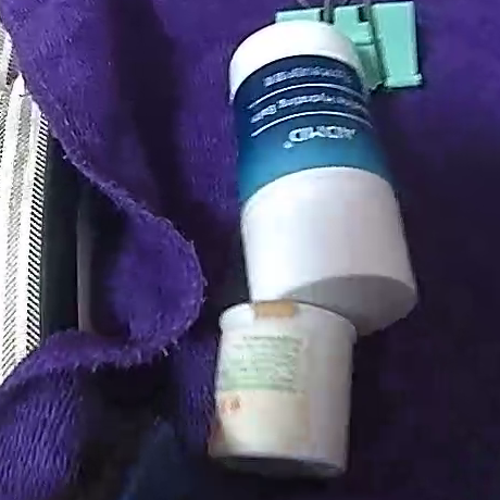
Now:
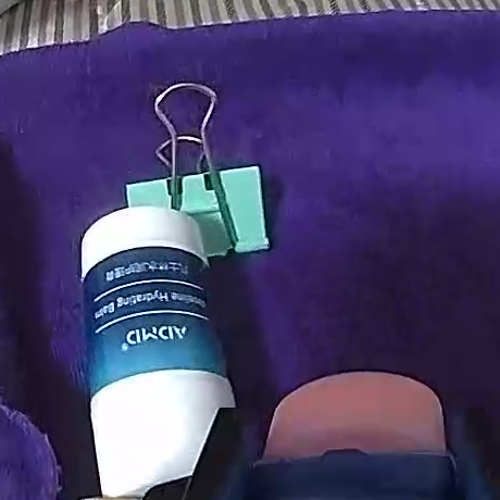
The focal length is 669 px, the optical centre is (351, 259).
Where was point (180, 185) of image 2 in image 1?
[333, 15]
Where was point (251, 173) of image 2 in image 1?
[405, 8]
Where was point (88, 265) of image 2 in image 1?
[241, 79]
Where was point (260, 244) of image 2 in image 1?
[411, 80]
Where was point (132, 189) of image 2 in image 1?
[283, 15]
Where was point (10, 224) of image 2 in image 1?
[146, 55]
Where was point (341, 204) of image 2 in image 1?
[488, 54]
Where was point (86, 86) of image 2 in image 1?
out of view
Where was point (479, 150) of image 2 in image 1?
out of view
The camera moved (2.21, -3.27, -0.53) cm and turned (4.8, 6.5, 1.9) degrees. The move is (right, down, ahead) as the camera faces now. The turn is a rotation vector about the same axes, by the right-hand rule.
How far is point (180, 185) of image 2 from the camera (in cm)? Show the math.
In image 1: (333, 15)
Lens distortion: too large to triangulate
Depth by eye: about 19.5 cm
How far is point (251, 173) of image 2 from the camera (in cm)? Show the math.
In image 1: (405, 8)
Lens distortion: too large to triangulate
Depth by eye: about 20.1 cm
